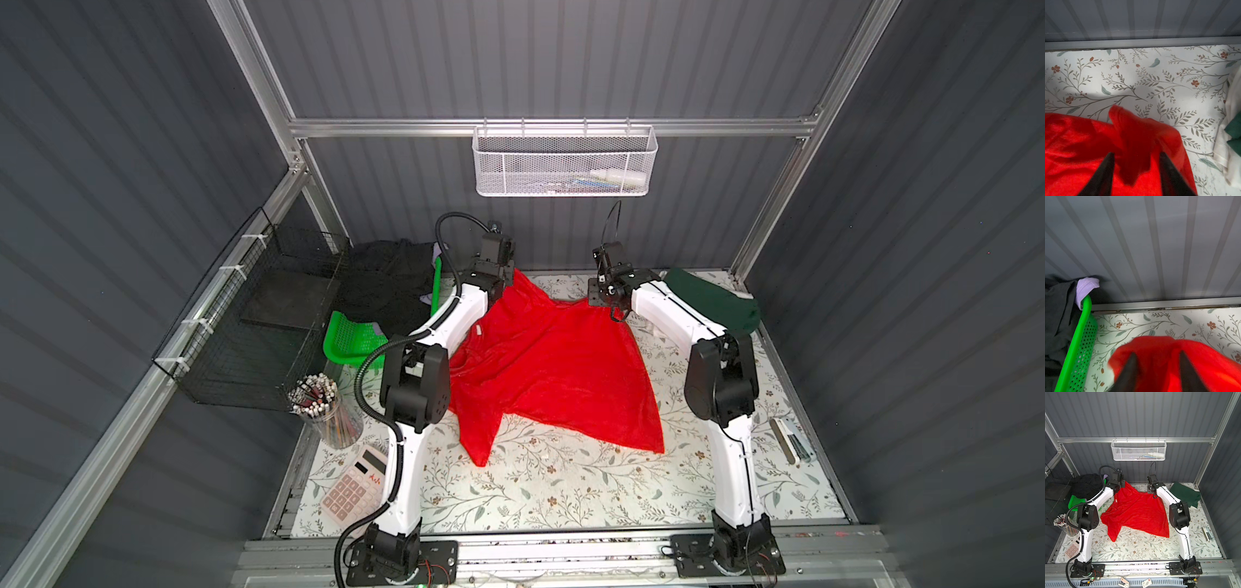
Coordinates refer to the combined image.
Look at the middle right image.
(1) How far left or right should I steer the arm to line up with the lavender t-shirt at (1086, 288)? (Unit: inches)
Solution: 5.5 inches left
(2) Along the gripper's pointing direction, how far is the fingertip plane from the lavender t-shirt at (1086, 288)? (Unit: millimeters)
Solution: 141 millimeters
